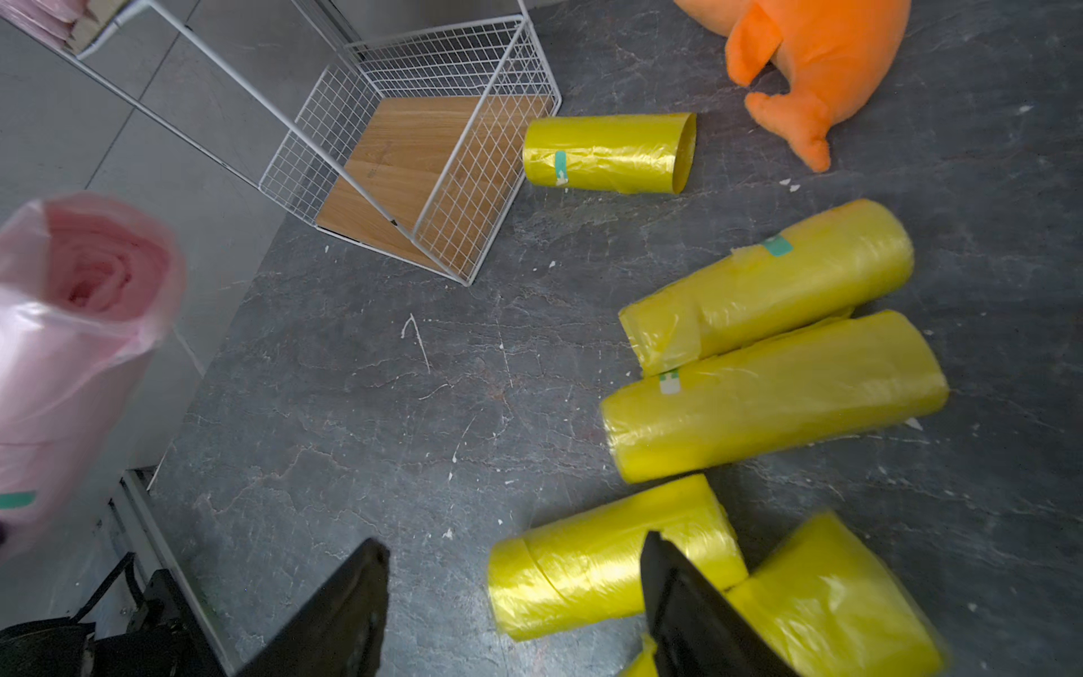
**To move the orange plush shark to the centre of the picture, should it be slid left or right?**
left

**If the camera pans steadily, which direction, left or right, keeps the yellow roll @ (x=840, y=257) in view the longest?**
right

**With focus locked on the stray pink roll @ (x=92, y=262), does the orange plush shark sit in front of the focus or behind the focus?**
behind the focus

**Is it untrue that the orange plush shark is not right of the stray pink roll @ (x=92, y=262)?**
yes

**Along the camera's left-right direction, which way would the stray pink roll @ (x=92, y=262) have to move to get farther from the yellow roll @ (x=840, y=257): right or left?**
left

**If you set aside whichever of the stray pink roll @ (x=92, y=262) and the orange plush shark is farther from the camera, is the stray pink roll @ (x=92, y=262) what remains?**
yes

